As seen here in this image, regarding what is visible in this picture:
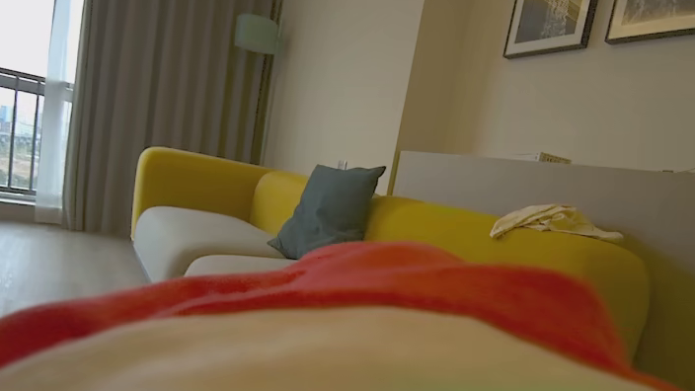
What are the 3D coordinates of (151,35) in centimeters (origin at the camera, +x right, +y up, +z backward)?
(-124.2, 101.7, -332.5)

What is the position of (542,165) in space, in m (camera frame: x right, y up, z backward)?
(0.568, 0.087, -1.391)

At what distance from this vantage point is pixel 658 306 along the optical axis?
106.8 cm

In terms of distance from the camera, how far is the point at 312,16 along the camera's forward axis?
315.8 centimetres

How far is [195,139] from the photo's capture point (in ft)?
11.604

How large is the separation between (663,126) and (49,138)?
337.1 cm

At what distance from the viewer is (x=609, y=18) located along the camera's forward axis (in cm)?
163.9

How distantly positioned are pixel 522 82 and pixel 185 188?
183.0cm

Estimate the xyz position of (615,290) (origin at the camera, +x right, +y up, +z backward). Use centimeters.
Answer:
(58.5, -20.7, -100.7)

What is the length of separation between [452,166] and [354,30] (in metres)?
1.268

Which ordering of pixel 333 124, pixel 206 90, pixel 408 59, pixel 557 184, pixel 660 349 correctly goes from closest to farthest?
pixel 660 349
pixel 557 184
pixel 408 59
pixel 333 124
pixel 206 90

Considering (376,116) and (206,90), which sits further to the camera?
(206,90)

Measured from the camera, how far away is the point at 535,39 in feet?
6.235

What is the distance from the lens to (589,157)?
5.310 feet

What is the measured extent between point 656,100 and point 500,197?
56.6cm

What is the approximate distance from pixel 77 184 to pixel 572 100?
2933 millimetres

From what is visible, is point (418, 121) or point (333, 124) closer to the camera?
point (418, 121)

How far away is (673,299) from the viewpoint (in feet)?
3.417

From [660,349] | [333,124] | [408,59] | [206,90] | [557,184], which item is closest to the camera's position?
[660,349]

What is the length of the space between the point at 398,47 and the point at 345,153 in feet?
2.015

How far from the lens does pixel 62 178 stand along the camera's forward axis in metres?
3.225

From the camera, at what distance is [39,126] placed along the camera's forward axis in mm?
3236
